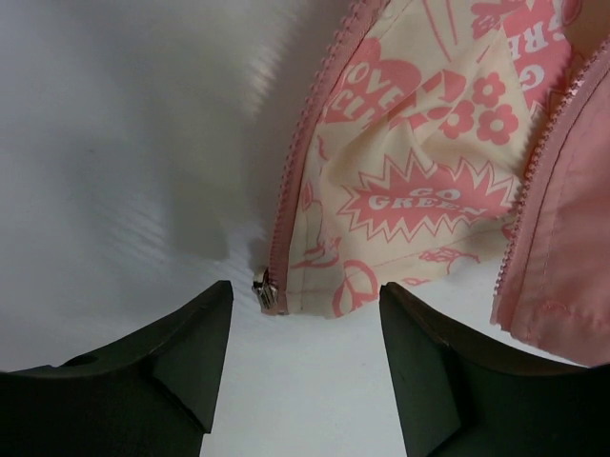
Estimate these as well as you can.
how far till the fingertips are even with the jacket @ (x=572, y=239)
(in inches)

0.5 in ahead.

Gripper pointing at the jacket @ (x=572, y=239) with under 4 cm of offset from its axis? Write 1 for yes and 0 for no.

0

